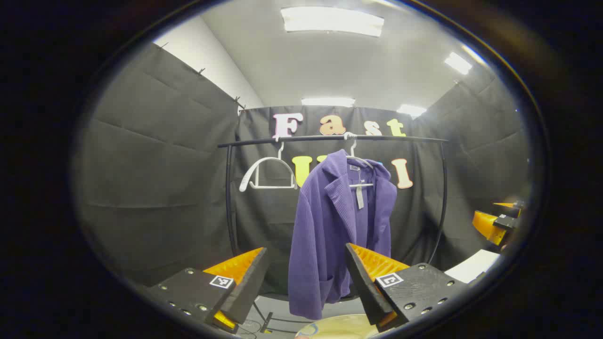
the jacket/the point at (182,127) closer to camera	the jacket
